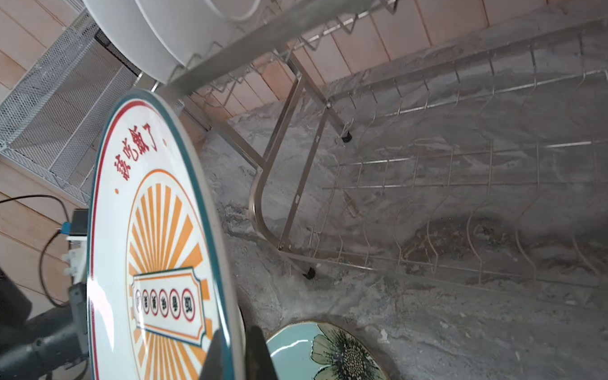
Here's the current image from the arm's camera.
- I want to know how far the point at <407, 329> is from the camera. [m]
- 0.356 m
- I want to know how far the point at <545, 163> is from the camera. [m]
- 0.375 m
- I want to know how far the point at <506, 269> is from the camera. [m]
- 0.344 m
